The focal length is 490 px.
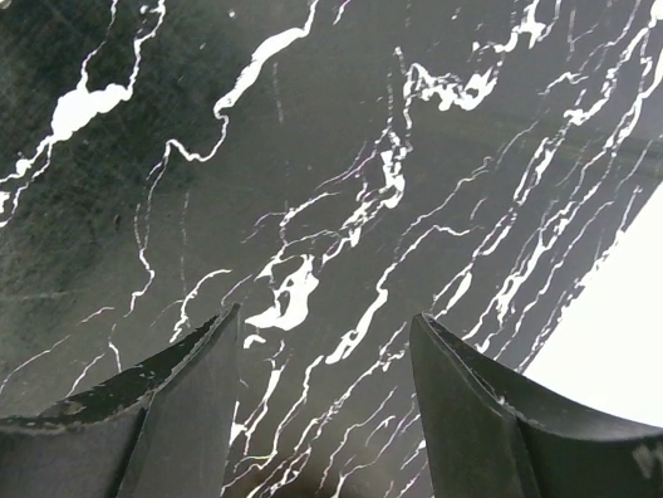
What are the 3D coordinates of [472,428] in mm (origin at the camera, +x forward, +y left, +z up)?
(86, -25, -32)

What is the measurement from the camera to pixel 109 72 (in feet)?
0.538

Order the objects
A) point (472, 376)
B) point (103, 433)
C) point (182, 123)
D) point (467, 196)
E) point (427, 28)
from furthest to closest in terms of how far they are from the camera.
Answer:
point (467, 196) > point (427, 28) > point (182, 123) > point (472, 376) > point (103, 433)

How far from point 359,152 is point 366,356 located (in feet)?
0.404

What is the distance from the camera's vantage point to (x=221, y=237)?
20.9 cm

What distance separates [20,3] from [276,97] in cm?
9.0

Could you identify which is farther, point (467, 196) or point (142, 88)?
point (467, 196)

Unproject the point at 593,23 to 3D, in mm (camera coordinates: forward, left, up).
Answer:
(303, -161, 139)

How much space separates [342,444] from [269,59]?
0.758 ft

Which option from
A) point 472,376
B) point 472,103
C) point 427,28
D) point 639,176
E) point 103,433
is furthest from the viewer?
point 639,176

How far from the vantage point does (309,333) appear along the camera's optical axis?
258mm

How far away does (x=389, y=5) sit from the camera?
217 mm

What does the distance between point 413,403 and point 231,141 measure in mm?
226

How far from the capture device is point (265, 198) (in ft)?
0.706

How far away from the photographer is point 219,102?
189 mm

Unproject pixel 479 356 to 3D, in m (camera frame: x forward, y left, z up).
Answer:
(0.104, -0.031, -0.023)

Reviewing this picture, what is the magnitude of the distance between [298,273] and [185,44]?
0.112 metres

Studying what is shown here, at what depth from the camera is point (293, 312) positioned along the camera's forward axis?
0.247m

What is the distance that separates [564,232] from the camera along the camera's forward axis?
1.224 feet

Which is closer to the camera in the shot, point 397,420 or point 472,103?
point 472,103

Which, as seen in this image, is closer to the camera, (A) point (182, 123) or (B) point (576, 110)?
(A) point (182, 123)

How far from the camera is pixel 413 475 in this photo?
1.229ft

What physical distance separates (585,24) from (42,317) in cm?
32.9
